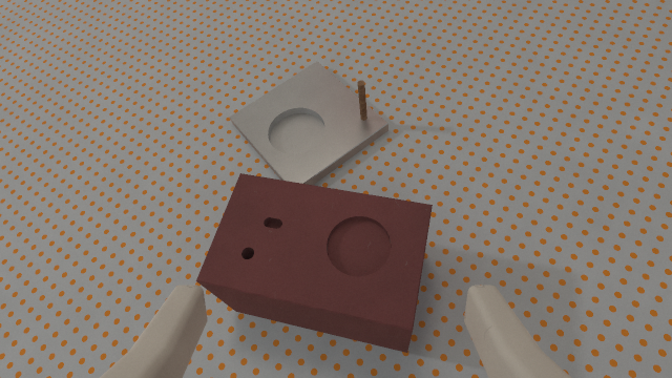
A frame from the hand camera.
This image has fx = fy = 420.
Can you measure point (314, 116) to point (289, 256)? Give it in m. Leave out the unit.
0.133
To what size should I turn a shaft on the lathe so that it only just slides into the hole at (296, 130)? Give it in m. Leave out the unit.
0.038
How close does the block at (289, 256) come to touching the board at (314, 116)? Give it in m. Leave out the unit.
0.019
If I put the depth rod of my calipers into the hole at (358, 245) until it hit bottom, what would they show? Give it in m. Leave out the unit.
0.004
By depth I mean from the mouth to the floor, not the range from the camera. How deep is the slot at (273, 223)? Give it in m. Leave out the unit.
0.005
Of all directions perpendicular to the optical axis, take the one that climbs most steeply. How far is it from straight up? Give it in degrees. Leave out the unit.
60
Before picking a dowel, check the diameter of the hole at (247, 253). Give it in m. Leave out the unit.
0.006
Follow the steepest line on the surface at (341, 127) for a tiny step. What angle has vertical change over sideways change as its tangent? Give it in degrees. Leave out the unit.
0
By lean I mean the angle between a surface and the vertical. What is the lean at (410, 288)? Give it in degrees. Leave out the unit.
90
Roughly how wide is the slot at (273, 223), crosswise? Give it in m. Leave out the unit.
0.005
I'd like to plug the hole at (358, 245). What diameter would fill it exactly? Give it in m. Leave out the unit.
0.028
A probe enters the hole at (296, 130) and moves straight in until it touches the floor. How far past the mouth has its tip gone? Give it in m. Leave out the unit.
0.006
